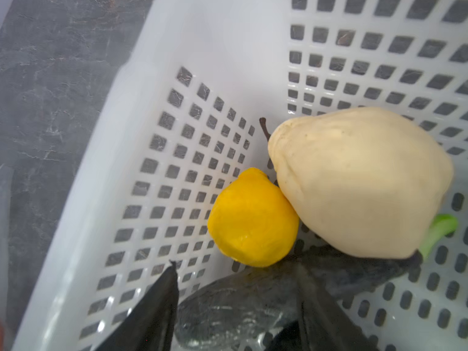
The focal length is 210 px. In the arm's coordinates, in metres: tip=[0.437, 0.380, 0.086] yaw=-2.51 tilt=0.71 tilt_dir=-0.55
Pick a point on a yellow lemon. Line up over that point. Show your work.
Yellow lemon: pixel (254, 217)
Going straight down, the gripper lands at: (247, 263)
Error right in the image ≈ 0.006 m
Error up in the image ≈ 0.024 m
Image right, in the arm's axes = (cos(yaw), sin(yaw)) = (cos(-2.51), sin(-2.51)) = (-0.807, -0.590)
Image up, in the arm's axes = (-sin(yaw), cos(yaw)) = (0.590, -0.807)
Move = error right × image right + error up × image up = 0.006 × (-0.807, -0.590) + 0.024 × (0.590, -0.807) = (0.009, -0.023) m
New position = tip + move = (0.437, 0.380) + (0.009, -0.023) = (0.446, 0.357) m
Length of the move = √(0.009² + (-0.023)²) = 0.025 m
Lined up before the move (within 0.02 m)? 0.025 ≥ 0.02, so no
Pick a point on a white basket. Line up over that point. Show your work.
White basket: pixel (417, 50)
Going straight down, the gripper lands at: (247, 263)
Error right in the image ≈ 0.080 m
Error up in the image ≈ 0.089 m
Image right, in the arm's axes = (cos(yaw), sin(yaw)) = (cos(-2.51), sin(-2.51)) = (-0.807, -0.590)
Image up, in the arm's axes = (-sin(yaw), cos(yaw)) = (0.590, -0.807)
Move = error right × image right + error up × image up = 0.080 × (-0.807, -0.590) + 0.089 × (0.590, -0.807) = (-0.012, -0.119) m
New position = tip + move = (0.437, 0.380) + (-0.012, -0.119) = (0.425, 0.261) m
Length of the move = √((-0.012)² + (-0.119)²) = 0.120 m
Lined up before the move (within 0.02 m)? 0.120 ≥ 0.02, so no
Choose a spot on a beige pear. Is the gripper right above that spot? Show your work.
Beige pear: pixel (364, 171)
Going straight down, the gripper lands at: (247, 263)
Error right in the image ≈ 0.056 m
Error up in the image ≈ 0.042 m
Image right, in the arm's axes = (cos(yaw), sin(yaw)) = (cos(-2.51), sin(-2.51)) = (-0.807, -0.590)
Image up, in the arm's axes = (-sin(yaw), cos(yaw)) = (0.590, -0.807)
Move = error right × image right + error up × image up = 0.056 × (-0.807, -0.590) + 0.042 × (0.590, -0.807) = (-0.020, -0.067) m
New position = tip + move = (0.437, 0.380) + (-0.020, -0.067) = (0.417, 0.313) m
Length of the move = √((-0.020)² + (-0.067)²) = 0.070 m
Lined up (within 0.02 m)? 0.070 ≥ 0.02, so no
